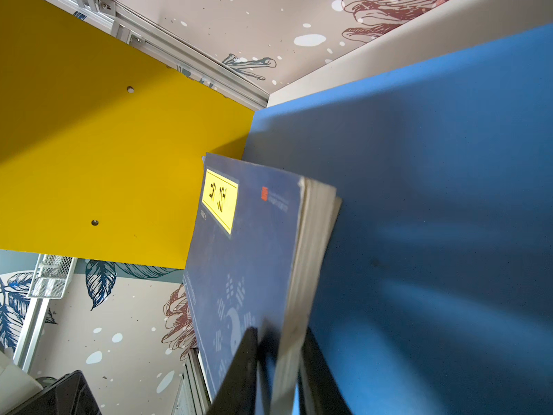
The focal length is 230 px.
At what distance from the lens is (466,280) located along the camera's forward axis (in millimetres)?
80

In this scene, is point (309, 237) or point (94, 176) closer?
point (309, 237)

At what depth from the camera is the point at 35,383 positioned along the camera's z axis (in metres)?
0.26

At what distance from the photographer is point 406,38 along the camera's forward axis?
0.30m

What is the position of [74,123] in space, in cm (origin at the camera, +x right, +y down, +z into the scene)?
(-18.3, -7.2, 21.2)

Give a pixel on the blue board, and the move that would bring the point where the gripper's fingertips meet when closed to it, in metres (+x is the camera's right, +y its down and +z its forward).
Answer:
(467,215), offset (0.069, -0.046, -0.012)

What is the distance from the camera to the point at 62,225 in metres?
0.22

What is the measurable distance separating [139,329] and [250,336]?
70.4 centimetres

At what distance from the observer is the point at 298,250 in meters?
0.08

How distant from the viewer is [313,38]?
1.349 feet

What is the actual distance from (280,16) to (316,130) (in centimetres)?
33.3

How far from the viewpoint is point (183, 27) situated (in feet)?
1.64

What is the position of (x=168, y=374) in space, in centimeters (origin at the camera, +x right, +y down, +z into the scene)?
(-31.5, 45.6, 68.9)

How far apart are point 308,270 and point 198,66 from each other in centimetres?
65.3

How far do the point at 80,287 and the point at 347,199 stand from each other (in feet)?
2.24

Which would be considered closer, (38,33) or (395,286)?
(395,286)

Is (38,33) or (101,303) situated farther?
(101,303)

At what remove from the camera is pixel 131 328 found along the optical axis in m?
0.62
